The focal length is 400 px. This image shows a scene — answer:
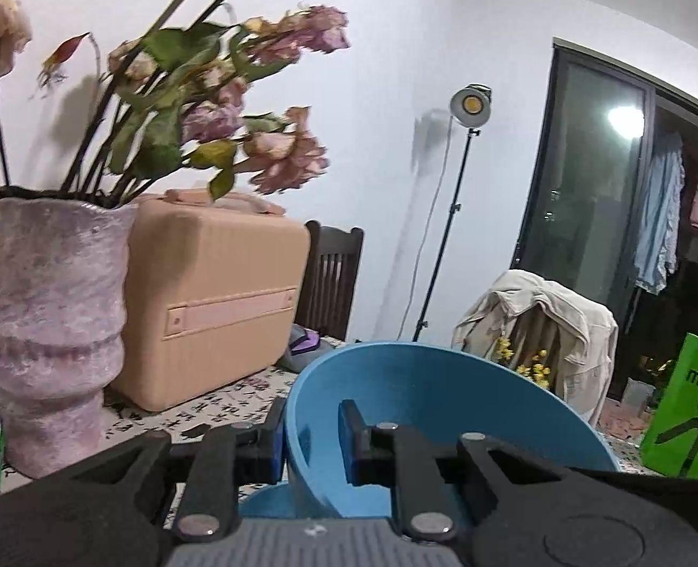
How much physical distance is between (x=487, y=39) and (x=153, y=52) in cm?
232.4

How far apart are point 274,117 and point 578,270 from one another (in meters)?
2.151

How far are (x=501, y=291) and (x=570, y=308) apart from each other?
268mm

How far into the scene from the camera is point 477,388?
0.204 m

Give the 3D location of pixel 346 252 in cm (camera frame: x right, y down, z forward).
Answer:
(-0.7, -10.1, 128.9)

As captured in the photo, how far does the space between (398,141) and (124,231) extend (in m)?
1.470

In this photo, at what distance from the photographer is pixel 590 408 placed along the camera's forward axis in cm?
121.0

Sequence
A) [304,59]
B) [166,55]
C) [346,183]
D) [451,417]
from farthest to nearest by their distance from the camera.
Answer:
[346,183] → [304,59] → [451,417] → [166,55]

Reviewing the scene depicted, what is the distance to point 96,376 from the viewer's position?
257 millimetres

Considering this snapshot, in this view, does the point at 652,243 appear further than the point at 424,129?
Yes

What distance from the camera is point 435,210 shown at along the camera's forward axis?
190.3cm

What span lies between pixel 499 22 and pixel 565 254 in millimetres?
1402

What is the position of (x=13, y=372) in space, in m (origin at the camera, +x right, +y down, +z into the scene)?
(-0.240, 0.060, 0.205)

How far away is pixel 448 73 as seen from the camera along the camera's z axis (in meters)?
1.932

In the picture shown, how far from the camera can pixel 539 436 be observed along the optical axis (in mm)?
177

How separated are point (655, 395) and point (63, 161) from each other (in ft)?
14.895

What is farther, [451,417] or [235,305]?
[235,305]

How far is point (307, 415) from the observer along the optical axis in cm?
15.3

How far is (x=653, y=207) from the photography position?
7.233 feet

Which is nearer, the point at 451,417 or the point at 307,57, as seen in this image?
the point at 451,417

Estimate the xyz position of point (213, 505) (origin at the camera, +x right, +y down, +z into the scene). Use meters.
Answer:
(-0.024, 0.040, 0.061)

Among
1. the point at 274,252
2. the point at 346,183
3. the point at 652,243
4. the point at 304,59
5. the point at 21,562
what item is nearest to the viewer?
the point at 21,562

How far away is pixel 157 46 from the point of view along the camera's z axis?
16.1cm
